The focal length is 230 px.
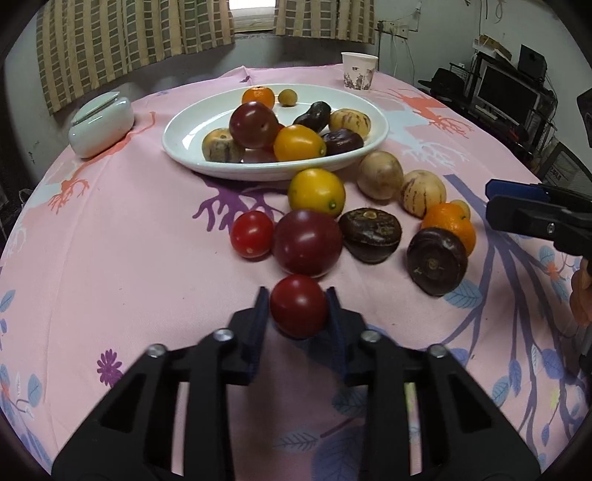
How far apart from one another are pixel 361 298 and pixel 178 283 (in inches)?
4.49

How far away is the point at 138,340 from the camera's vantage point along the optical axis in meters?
0.103

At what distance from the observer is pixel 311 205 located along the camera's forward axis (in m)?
0.137

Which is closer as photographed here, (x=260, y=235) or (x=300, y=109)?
(x=260, y=235)

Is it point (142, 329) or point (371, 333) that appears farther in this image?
point (142, 329)

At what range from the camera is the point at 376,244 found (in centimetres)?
12.8

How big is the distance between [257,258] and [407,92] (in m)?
0.508

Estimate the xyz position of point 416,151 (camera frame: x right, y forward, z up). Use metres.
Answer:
(0.148, 0.238, 0.102)

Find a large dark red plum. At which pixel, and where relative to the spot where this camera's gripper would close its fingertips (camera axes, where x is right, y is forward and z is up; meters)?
[307, 242], offset (0.006, -0.017, 0.031)

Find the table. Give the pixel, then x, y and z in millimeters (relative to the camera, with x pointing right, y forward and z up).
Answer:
(111, 241), at (-157, 147, -5)

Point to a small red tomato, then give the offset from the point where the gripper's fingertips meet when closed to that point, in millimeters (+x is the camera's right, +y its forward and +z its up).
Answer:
(299, 310), offset (2, -30, 0)

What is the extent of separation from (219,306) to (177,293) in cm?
3.1

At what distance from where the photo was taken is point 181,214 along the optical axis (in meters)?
0.167

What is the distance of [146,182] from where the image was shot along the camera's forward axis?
193mm

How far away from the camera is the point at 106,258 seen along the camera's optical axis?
136 millimetres

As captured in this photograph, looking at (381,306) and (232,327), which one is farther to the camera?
(381,306)

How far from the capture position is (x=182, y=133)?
22.7 centimetres

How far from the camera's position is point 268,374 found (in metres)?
0.099

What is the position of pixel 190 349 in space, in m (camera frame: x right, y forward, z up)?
(-0.042, 0.075, -0.045)

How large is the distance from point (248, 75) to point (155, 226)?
1.376ft

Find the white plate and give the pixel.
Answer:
(178, 143)
